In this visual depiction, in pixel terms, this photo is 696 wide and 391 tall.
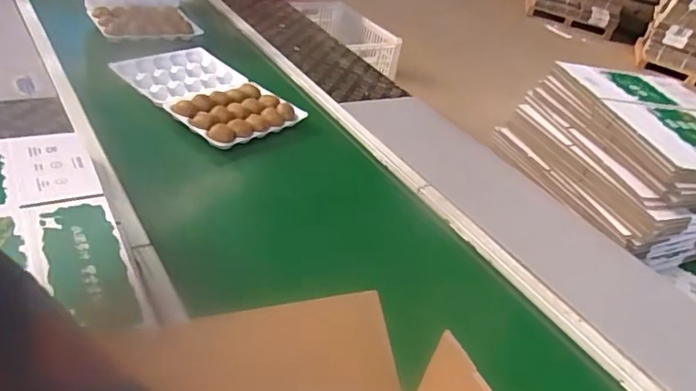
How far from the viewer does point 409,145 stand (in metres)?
1.221

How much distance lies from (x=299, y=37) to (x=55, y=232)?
3.195ft

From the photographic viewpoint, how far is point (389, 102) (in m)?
1.247

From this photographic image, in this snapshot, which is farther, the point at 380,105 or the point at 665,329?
the point at 380,105

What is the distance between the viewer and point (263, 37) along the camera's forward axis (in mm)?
1478

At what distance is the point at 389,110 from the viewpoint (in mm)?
1234

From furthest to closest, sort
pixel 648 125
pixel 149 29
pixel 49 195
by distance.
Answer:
pixel 149 29
pixel 648 125
pixel 49 195

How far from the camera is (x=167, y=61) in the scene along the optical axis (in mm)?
1246

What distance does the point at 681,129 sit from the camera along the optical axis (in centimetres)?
103.5

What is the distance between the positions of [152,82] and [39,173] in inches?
16.18

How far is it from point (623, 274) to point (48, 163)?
934 mm

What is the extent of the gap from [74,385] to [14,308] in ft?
0.222

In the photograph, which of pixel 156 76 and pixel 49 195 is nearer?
pixel 49 195

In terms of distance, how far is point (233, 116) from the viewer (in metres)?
1.066

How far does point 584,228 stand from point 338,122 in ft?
1.704

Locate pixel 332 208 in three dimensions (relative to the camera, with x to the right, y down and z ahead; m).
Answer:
(-0.030, 0.025, 1.035)

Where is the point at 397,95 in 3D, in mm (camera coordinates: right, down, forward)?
(117, -236, 1282)

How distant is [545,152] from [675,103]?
0.288 metres

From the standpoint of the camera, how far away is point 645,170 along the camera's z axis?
0.981m

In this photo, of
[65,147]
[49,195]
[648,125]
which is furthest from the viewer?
[648,125]

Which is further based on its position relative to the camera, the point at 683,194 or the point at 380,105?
the point at 380,105

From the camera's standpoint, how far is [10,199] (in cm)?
76.3

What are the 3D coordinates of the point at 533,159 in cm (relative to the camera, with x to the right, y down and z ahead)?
(38.2, -7.4, 111.7)
